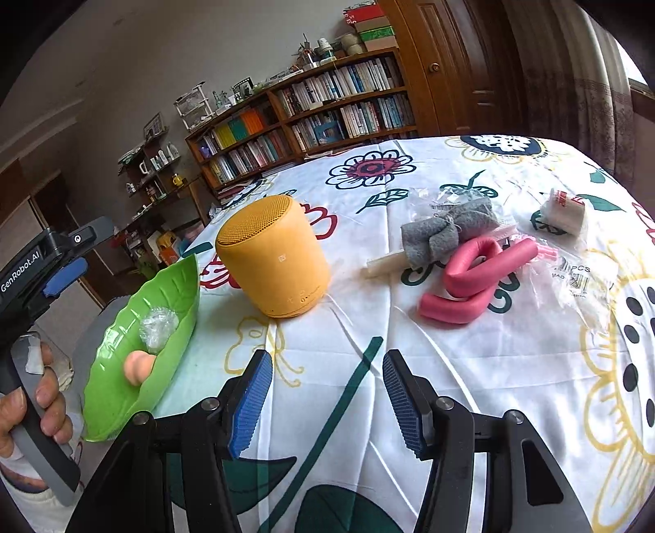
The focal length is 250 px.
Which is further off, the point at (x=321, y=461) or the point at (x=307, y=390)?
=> The point at (x=307, y=390).
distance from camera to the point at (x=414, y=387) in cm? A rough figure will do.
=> 8 cm.
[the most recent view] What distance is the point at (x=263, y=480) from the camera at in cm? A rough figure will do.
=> 12 cm.
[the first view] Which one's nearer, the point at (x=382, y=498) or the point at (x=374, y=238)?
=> The point at (x=382, y=498).
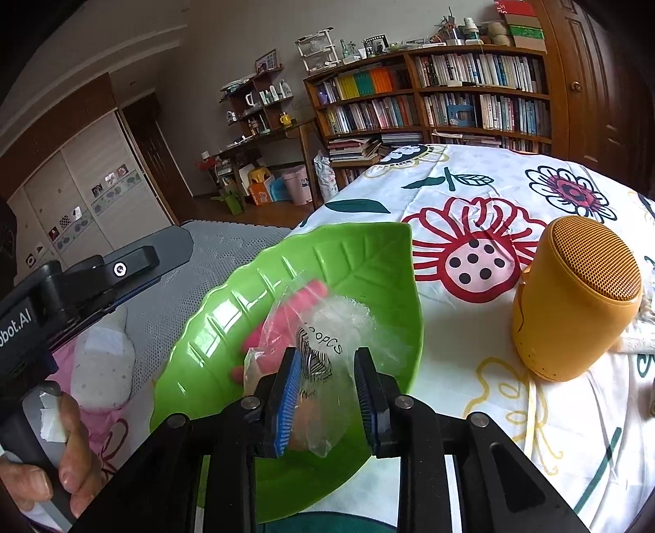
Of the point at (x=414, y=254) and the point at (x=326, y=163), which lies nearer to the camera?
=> The point at (x=414, y=254).
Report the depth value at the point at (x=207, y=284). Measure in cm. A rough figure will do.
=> 93 cm.
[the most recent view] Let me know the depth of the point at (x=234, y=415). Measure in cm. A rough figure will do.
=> 7 cm.
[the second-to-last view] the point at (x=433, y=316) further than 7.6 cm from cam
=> Yes.
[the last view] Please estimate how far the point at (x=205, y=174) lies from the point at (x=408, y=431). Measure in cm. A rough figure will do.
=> 421 cm.
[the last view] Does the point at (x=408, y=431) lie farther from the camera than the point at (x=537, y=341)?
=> No.
